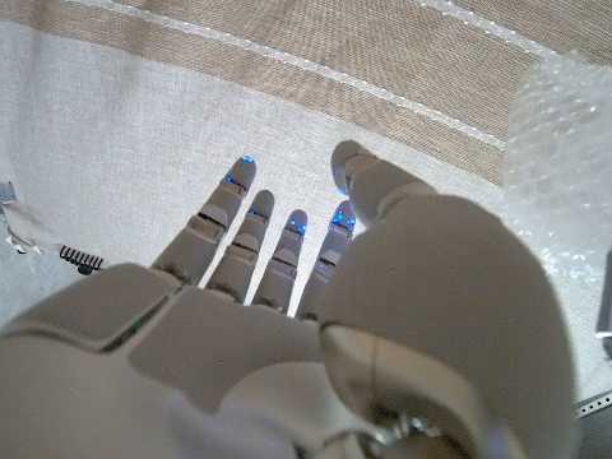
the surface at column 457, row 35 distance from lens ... 15.1 inches
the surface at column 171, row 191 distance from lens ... 22.0 inches
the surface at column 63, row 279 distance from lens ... 37.9 inches
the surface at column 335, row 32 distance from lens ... 15.4 inches
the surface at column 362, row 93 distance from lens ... 16.9 inches
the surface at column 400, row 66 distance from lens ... 16.0 inches
